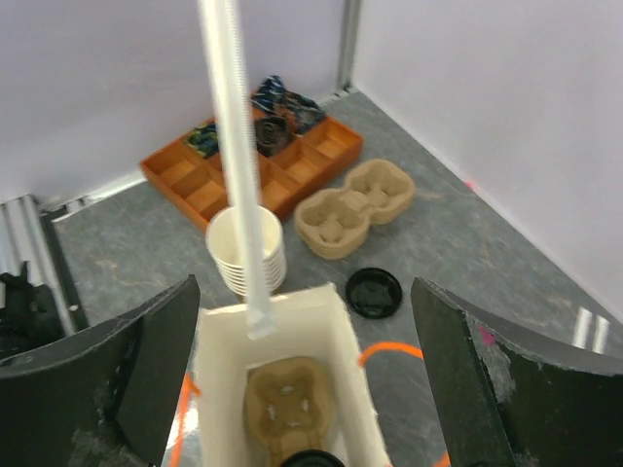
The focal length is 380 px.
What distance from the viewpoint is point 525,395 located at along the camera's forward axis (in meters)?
0.07

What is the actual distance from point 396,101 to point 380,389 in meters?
0.60

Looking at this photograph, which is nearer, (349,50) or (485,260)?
(485,260)

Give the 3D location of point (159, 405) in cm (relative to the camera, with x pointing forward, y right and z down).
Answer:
(10.9, -4.4, 4.9)

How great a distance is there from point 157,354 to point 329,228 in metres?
0.55

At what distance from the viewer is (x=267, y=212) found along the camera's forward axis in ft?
1.56

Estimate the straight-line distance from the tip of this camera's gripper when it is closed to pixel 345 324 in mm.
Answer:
181

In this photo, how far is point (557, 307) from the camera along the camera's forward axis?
612 mm

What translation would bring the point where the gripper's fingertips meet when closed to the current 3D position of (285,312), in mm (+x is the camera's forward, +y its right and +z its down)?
(201, -20, 51)

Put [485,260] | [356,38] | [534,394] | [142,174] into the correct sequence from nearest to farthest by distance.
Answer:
1. [534,394]
2. [485,260]
3. [142,174]
4. [356,38]

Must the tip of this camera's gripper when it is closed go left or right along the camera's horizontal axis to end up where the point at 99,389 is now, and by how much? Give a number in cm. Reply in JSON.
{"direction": "left", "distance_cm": 4.2}

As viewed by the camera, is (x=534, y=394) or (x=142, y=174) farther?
(x=142, y=174)

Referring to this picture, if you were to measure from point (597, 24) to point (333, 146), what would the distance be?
45.2cm

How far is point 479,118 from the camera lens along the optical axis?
67.4cm

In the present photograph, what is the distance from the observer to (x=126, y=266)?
635 mm

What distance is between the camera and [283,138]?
2.367ft

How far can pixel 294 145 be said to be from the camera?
2.435ft

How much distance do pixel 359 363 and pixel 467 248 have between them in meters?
0.45

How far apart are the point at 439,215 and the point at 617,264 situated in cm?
27.7

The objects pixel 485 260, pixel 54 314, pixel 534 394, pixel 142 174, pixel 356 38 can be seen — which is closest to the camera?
pixel 534 394

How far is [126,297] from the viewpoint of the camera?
1.986ft

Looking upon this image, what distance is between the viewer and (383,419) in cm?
51.6

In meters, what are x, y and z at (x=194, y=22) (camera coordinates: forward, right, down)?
(0.652, -0.200, -0.366)

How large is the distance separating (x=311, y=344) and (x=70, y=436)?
0.40 metres

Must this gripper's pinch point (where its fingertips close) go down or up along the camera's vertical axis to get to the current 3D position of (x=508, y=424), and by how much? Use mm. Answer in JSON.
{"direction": "down", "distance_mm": 19}

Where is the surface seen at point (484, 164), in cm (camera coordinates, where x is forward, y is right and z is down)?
(71.1, 32.7, -13.0)

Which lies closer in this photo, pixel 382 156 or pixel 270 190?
pixel 270 190
